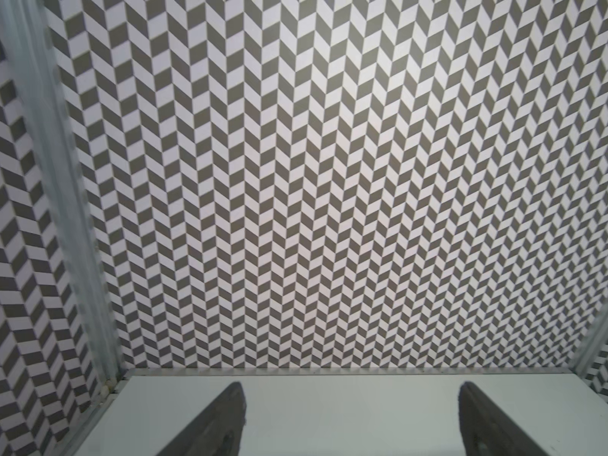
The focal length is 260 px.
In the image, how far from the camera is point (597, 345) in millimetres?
553

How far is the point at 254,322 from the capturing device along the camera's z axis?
0.568 meters

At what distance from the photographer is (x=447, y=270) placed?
0.518m

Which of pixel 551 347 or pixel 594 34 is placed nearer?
pixel 594 34

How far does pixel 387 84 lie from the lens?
0.414 m

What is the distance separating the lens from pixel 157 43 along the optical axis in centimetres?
41.6

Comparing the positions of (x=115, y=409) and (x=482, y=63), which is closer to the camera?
(x=482, y=63)

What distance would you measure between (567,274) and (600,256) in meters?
0.084

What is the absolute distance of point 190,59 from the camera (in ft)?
1.378

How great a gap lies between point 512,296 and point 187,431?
2.328ft

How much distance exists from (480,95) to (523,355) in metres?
0.629

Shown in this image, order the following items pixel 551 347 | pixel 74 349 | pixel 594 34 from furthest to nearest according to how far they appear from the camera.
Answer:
pixel 551 347, pixel 74 349, pixel 594 34

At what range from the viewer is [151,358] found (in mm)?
593

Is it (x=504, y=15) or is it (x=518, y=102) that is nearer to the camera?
(x=504, y=15)

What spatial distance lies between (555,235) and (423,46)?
464mm

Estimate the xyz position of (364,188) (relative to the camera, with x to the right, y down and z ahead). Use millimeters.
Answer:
(118, -67, 471)

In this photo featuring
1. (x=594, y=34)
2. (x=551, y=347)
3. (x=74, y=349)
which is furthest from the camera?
(x=551, y=347)

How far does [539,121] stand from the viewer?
0.416m

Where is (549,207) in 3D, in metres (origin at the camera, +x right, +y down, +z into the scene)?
(0.514, -0.044, 0.463)

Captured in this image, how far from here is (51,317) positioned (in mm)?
473

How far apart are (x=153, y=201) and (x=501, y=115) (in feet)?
2.054

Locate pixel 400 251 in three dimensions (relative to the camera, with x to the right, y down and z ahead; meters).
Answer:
(0.205, 0.048, 0.510)

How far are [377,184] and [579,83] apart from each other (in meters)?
0.385
